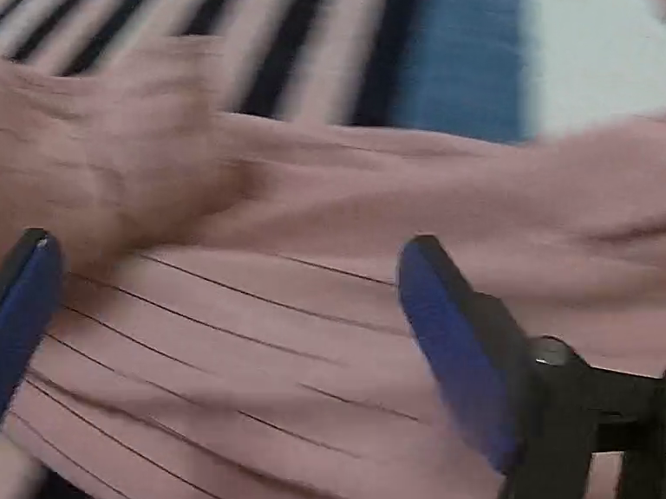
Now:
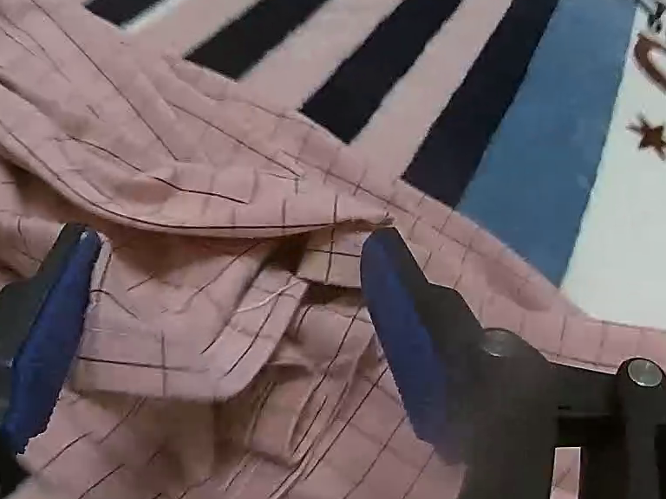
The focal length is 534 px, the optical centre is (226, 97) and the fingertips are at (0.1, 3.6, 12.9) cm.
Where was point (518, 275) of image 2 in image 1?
[478, 155]
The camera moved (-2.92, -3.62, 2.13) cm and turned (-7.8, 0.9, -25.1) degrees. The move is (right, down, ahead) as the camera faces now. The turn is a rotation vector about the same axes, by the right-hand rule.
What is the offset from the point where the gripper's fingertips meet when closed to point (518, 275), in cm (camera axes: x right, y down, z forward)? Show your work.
In image 1: (478, 155)
Lens distortion: too large to triangulate
Depth ≈ 18.9 cm
Right of the camera ≈ 12.1 cm
Down from the camera ≈ 7.4 cm
Offset = (right, down, depth) - fingertips = (12.1, 7.4, 18.9) - (0.1, 3.6, 12.9) = (12.0, 3.8, 6.0) cm
Would the fingertips close on that exact spot? no
